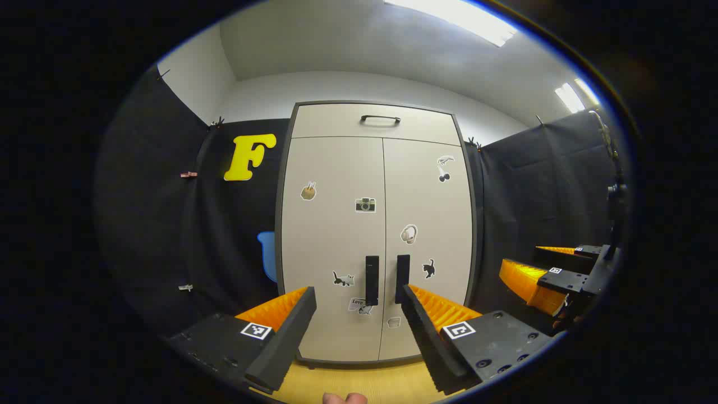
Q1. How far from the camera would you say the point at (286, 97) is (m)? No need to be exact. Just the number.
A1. 1.04

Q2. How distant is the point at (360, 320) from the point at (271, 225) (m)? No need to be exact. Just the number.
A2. 0.65

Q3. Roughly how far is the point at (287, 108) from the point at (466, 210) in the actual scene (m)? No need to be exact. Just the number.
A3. 1.27

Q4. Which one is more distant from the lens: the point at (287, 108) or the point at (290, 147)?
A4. point at (287, 108)

